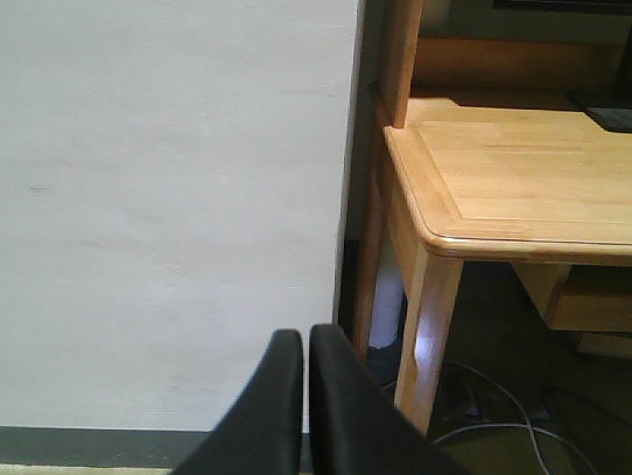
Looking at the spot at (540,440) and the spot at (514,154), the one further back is the spot at (540,440).
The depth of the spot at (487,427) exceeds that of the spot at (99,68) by 24.2 inches.
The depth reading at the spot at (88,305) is 36.8 inches.
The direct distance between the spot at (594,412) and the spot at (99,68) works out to 50.1 inches.
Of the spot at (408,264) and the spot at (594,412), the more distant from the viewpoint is the spot at (594,412).
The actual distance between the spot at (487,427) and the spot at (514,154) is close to 30.8 inches.
